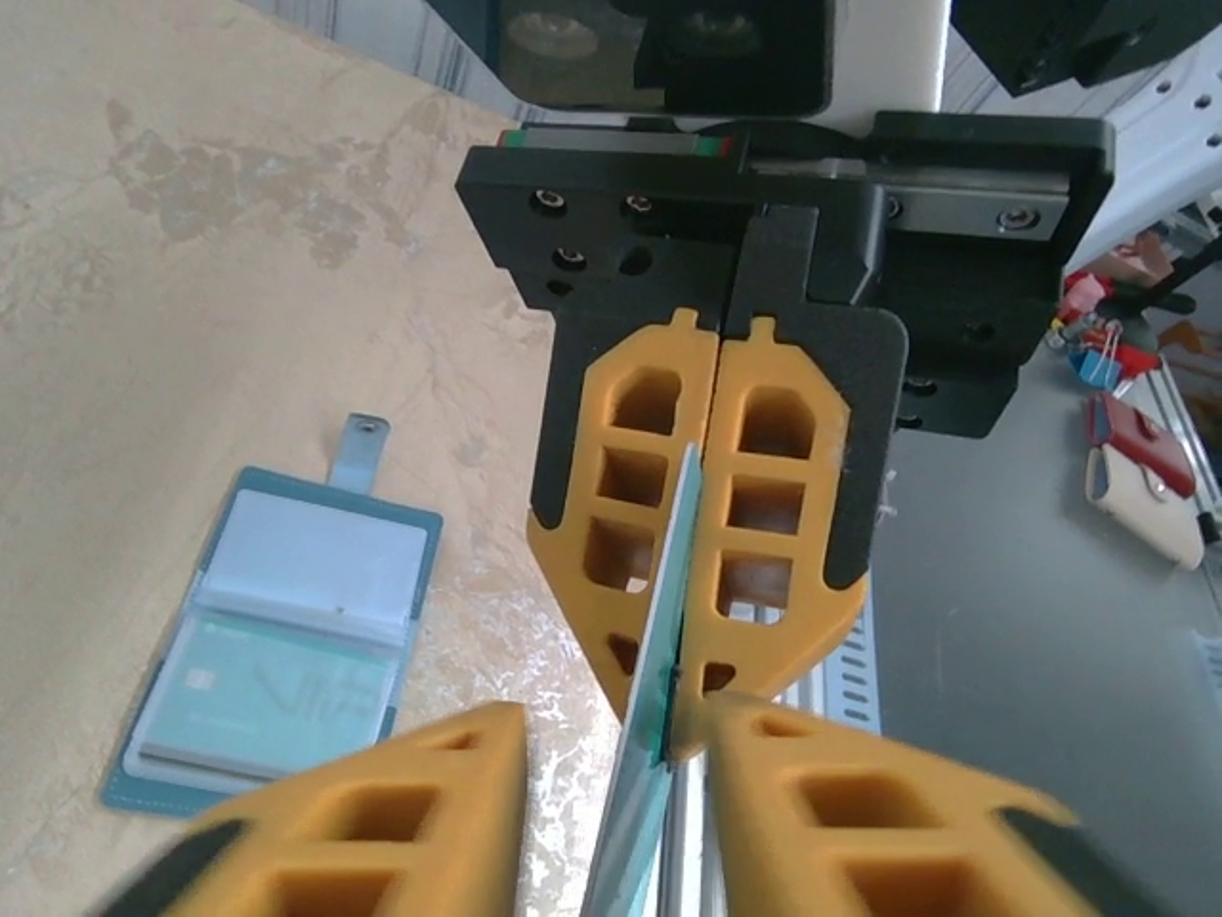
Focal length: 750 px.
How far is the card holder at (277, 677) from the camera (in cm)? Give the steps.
Physical size ≈ 10.6 cm
Opposite edges: (188, 588), (402, 679)
Apparent size = √((402 − 188)² + (679 − 588)²) = 233 px
Depth = focal length × physical size / apparent size = 750 × 10.6 / 233 = 34.1 cm
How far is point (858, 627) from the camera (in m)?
0.484
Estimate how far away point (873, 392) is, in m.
0.106
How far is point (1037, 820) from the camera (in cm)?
6.0
